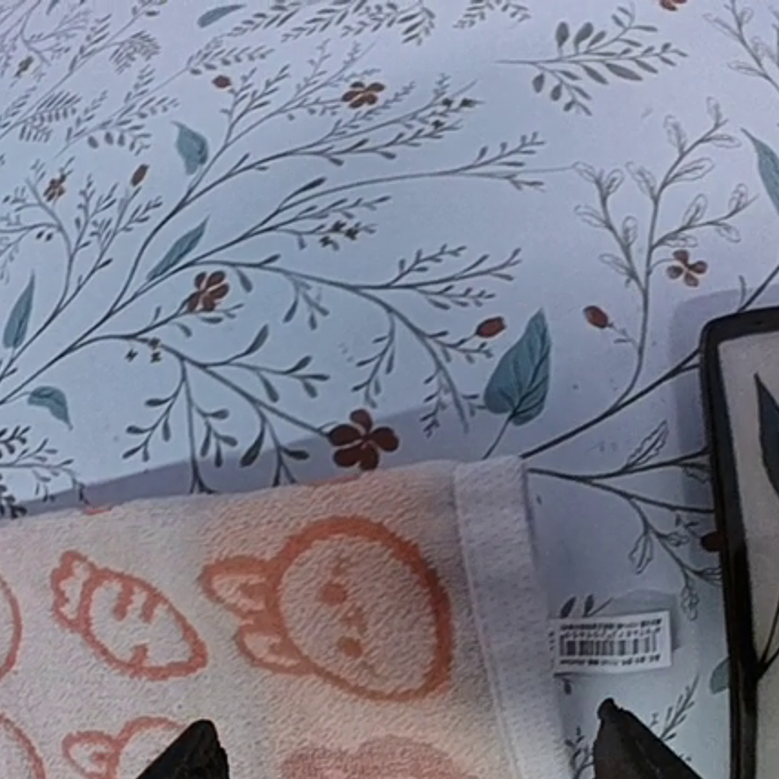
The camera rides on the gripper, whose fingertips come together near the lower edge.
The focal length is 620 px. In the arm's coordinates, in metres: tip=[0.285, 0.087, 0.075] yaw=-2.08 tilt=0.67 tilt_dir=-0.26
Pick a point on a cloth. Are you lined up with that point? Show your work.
Cloth: pixel (354, 627)
Spot straight below the gripper: (453, 686)
Error right in the picture: about -0.024 m
Error up in the picture: about 0.015 m
Picture right, in the arm's axes = (cos(yaw), sin(yaw)) = (cos(-2.08), sin(-2.08)) = (-0.487, -0.873)
Picture up, in the arm's axes = (-sin(yaw), cos(yaw)) = (0.873, -0.487)
Move = error right * picture right + error up * picture up = -0.024 * (-0.487, -0.873) + 0.015 * (0.873, -0.487) = (0.025, 0.014) m
New position = tip + move = (0.285, 0.087) + (0.025, 0.014) = (0.310, 0.101) m
Distance to move = sqrt(0.025^2 + 0.014^2) = 0.029 m
Lined up (within 0.02 m)? 0.029 >= 0.02, so no
